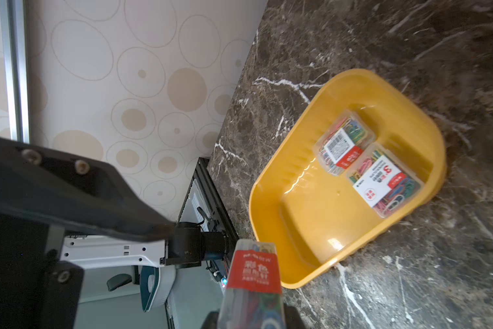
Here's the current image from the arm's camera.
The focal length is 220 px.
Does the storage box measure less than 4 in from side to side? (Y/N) N.
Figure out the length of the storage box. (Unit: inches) Approximately 9.7 in.
